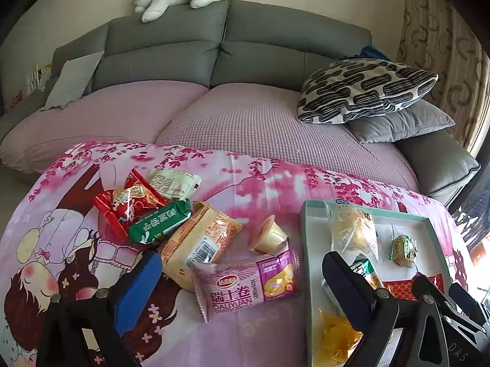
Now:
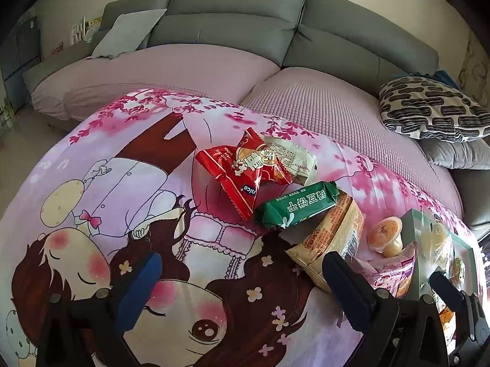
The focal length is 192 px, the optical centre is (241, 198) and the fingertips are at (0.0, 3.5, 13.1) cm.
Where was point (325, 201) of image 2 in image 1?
[176, 217]
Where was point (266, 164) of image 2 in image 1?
[137, 197]
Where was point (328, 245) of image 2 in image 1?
[173, 253]
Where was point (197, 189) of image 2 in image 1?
[100, 224]
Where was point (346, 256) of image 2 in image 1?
[192, 260]
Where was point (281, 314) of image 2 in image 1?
[155, 310]
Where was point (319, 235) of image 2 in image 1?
[167, 245]
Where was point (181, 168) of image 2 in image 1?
[93, 210]
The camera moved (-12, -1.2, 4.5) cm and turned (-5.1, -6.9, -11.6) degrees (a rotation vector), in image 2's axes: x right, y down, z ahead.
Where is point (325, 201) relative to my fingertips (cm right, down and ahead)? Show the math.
Match in image 1: (176, 217)
Lens distortion: too large to triangulate
Estimated depth ≈ 15.6 cm
Right of the camera ≈ 7.4 cm
Down from the camera ≈ 0.2 cm
From the fingertips = (right, down, depth) − fingertips = (7.4, 0.2, 15.6) − (0.0, 3.5, 13.1) = (7.4, -3.3, 2.5) cm
Between the fingers? no
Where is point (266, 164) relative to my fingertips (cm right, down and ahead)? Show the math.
Match in image 1: (137, 197)
Lens distortion: too large to triangulate
Estimated depth ≈ 18.0 cm
Right of the camera ≈ 2.5 cm
Down from the camera ≈ -3.2 cm
From the fingertips = (right, down, depth) − fingertips = (2.5, -3.2, 18.0) − (0.0, 3.5, 13.1) = (2.5, -6.7, 4.9) cm
Between the fingers? no
